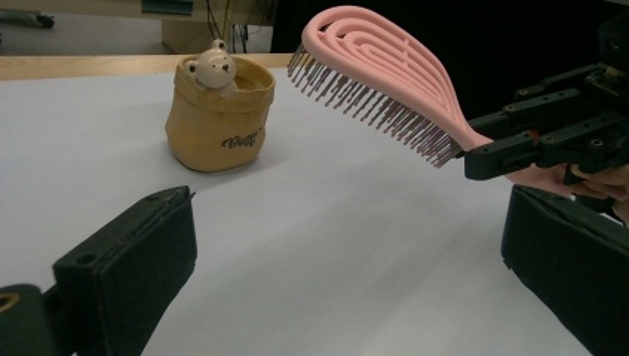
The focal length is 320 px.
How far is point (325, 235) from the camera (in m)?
0.260
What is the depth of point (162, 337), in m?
0.167
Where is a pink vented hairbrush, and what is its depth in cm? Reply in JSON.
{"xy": [386, 82], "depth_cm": 15.8}
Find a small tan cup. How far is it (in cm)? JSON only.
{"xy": [217, 113], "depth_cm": 24.0}
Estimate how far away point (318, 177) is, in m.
0.318
